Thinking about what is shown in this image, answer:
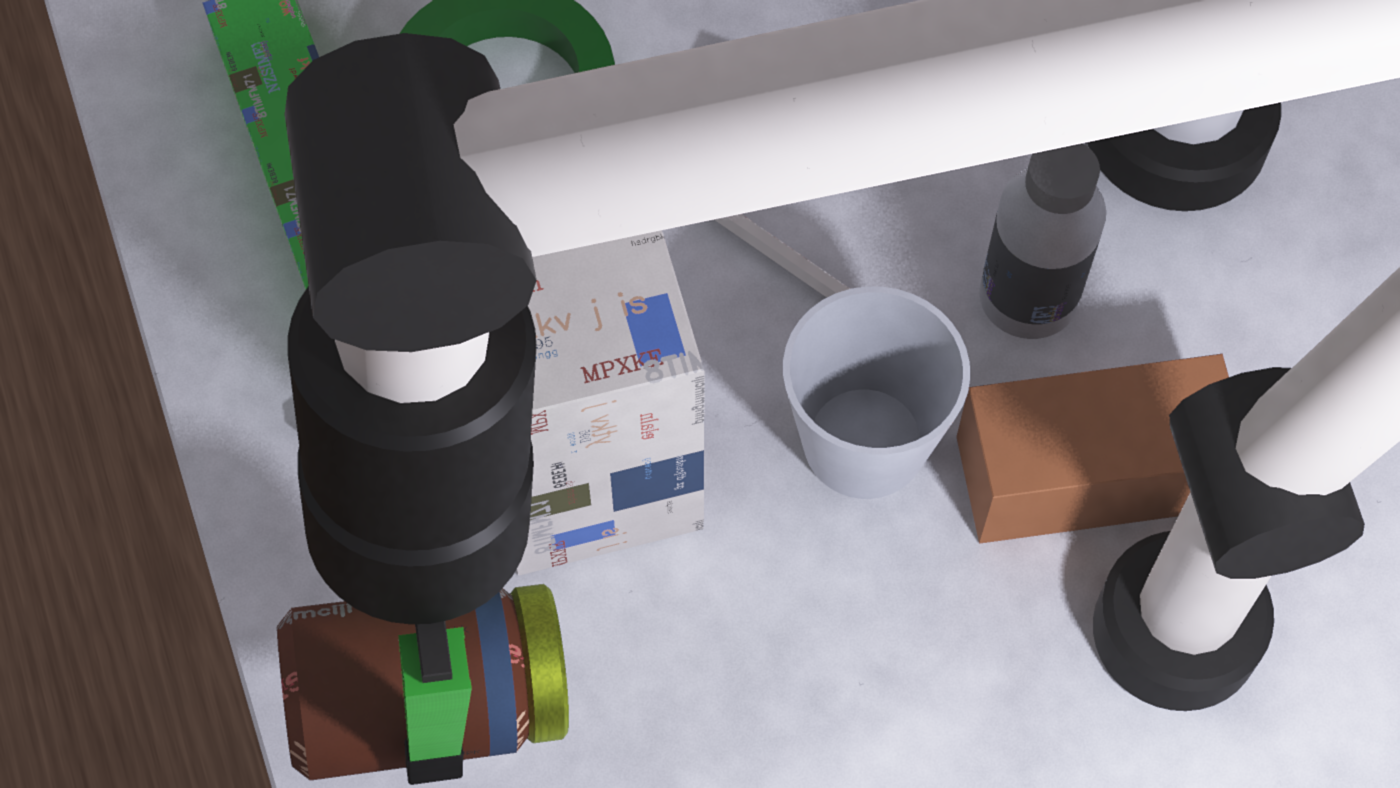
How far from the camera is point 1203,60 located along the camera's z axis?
1.786 ft

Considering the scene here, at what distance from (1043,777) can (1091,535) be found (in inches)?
4.51

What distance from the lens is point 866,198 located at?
1090 millimetres

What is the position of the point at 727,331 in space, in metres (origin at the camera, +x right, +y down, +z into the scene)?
(0.013, -0.029, 1.059)

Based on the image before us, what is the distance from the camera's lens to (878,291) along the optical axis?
0.98 meters

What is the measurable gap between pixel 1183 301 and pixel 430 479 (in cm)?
52.9

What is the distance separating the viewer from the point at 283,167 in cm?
105.9

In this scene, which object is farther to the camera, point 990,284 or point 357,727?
point 990,284

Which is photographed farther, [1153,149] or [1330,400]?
[1153,149]

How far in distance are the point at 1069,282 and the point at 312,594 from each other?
1.191 ft

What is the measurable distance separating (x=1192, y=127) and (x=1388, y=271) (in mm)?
119

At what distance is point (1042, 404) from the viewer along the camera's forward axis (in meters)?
0.98

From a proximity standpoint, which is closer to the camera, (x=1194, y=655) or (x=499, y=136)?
(x=499, y=136)

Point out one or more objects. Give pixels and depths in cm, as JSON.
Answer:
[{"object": "bottle", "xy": [1043, 243], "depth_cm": 98.2}, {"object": "cup", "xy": [873, 387], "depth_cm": 104.0}]

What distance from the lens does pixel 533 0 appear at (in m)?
1.11

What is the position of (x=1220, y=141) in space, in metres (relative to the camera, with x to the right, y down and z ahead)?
(0.243, -0.118, 1.063)

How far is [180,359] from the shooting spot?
105.3 centimetres

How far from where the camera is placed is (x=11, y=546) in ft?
6.53
